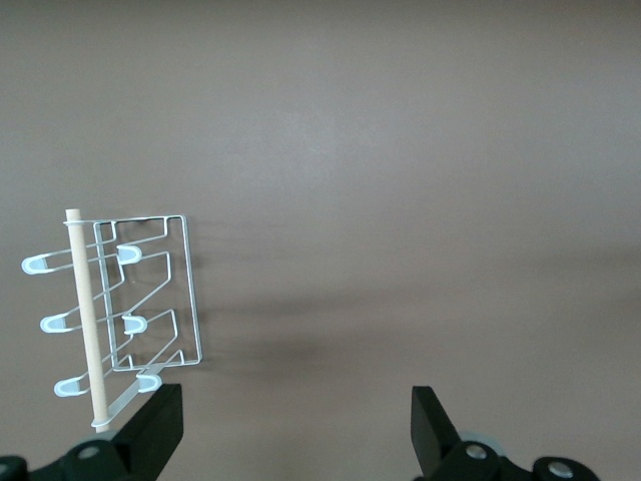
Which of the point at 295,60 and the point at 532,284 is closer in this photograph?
the point at 295,60

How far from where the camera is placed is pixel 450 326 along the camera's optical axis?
60.5cm

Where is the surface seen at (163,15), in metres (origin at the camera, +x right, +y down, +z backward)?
(-0.225, -0.323, -0.542)

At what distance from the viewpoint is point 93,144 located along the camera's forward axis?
21.94 inches

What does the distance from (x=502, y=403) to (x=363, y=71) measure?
560 millimetres

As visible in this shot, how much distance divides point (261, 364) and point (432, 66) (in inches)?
20.20

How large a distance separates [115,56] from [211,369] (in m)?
0.478

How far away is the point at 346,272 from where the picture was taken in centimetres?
59.0

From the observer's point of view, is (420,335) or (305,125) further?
(420,335)

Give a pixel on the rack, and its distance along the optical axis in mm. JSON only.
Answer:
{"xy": [87, 321], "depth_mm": 413}

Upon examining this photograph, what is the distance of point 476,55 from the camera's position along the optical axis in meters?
0.563

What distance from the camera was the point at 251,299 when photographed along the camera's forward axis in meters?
0.589

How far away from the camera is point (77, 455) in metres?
0.103

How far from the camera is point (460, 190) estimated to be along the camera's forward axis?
583mm

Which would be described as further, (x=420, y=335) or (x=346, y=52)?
(x=420, y=335)

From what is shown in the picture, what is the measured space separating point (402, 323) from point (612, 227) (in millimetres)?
359

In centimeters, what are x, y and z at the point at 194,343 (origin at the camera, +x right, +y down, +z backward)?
(-19.8, 15.1, -59.3)

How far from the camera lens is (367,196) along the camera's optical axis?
0.579m
